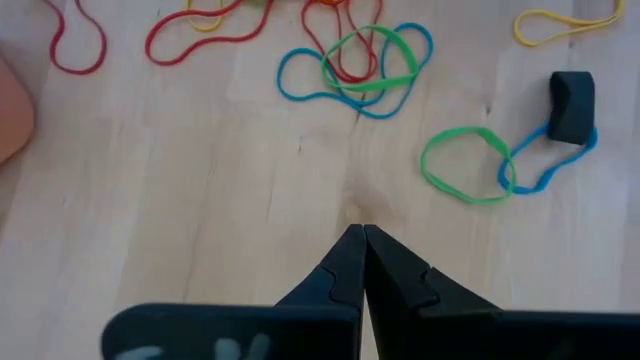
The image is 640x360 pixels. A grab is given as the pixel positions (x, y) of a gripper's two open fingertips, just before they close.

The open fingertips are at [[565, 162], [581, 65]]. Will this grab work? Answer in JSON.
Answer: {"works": true}

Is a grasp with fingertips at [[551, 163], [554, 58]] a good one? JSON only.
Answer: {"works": true}

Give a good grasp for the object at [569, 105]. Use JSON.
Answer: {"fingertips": [[517, 112], [607, 110]]}

